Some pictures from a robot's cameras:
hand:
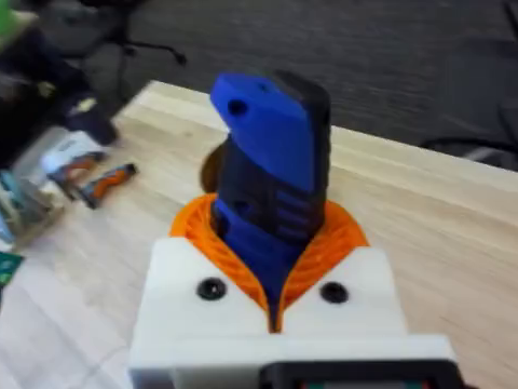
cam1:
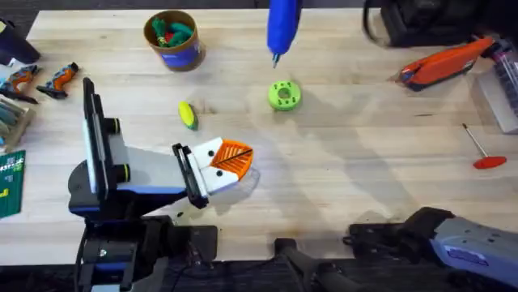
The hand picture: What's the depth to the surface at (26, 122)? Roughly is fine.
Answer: 2380 mm
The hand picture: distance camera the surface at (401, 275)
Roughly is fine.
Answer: 520 mm
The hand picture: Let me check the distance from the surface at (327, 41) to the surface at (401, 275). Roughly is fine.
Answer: 2359 mm
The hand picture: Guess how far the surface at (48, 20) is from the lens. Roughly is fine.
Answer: 4276 mm
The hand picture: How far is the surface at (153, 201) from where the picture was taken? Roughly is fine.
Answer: 753 mm
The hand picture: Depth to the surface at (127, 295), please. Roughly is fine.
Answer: 634 mm
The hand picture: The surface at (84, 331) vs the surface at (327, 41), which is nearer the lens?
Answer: the surface at (84, 331)
